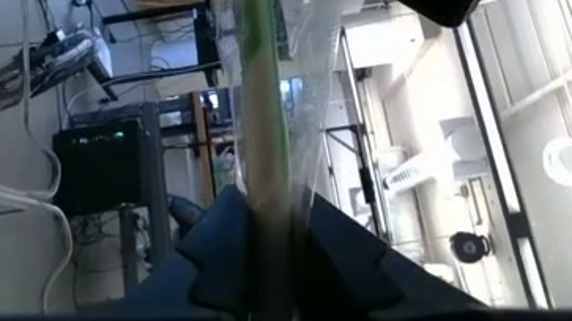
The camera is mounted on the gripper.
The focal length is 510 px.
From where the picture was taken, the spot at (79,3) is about 330 cm away.
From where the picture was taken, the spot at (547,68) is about 371 cm away.
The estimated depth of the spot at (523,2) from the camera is 381 cm.
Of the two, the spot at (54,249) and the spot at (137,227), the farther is the spot at (137,227).
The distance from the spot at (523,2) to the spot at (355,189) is 202 cm.
